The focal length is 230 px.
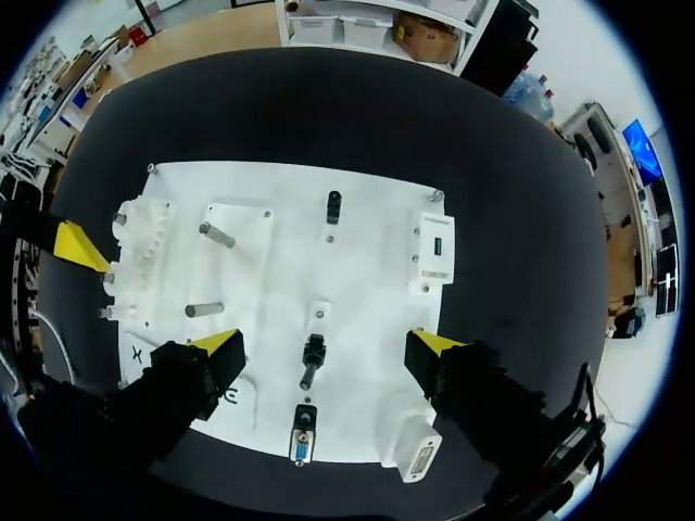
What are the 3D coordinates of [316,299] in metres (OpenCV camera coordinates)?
(-0.013, 0.032, 0.161)

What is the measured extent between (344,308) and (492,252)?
0.477 ft

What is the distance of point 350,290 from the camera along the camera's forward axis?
0.533 ft

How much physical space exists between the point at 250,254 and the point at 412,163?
0.158 metres

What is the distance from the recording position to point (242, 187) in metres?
0.174

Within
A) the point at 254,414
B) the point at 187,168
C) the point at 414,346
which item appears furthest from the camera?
the point at 187,168

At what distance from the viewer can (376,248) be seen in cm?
16.8

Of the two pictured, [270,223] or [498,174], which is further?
[498,174]

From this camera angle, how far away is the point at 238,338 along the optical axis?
0.097 meters

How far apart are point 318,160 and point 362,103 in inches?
3.43

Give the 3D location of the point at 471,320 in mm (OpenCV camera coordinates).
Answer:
(117, 57, 167)

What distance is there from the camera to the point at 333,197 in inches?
5.04

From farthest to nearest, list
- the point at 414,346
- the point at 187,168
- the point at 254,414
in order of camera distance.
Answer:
the point at 187,168
the point at 254,414
the point at 414,346

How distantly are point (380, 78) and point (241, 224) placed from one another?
22.8cm

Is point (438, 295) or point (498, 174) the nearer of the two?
point (438, 295)

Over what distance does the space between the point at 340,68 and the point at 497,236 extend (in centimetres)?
25.7

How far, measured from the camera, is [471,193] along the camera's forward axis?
0.611ft

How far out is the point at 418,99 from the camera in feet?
0.674

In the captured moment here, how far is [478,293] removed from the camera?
171 mm

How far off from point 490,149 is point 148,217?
355mm

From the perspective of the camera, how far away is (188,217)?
0.167 meters

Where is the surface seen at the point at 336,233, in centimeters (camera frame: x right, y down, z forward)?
(0.0, -1.5, 16.9)

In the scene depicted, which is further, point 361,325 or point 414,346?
point 361,325
